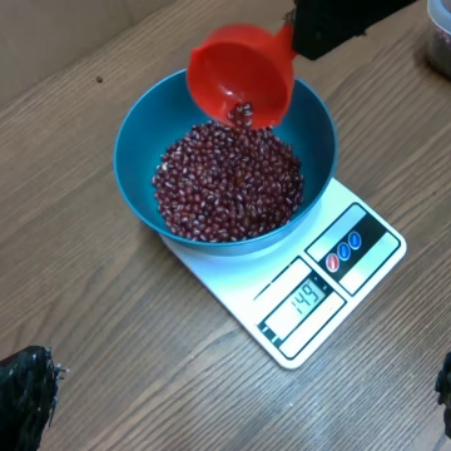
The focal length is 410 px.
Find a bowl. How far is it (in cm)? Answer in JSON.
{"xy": [164, 114], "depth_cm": 34.7}
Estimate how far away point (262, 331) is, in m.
0.324
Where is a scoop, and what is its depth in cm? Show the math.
Location: (242, 62)
Edge pixels: (187, 74), (293, 74)
Span in the image = 293 − 187 = 106 px
Real span ≈ 6.4 cm
Distance from the camera = focal length × real span / span in the image = 410 × 6.4 / 106 = 24.8 cm
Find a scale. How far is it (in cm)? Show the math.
Location: (292, 287)
Edge pixels: (225, 307), (345, 188)
Span in the image = √((345 − 225)² + (307 − 188)²) = 169 px
Real span ≈ 15.0 cm
Distance from the camera = focal length × real span / span in the image = 410 × 15.0 / 169 = 36.4 cm
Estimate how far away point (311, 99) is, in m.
0.320
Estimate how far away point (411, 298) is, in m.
0.346
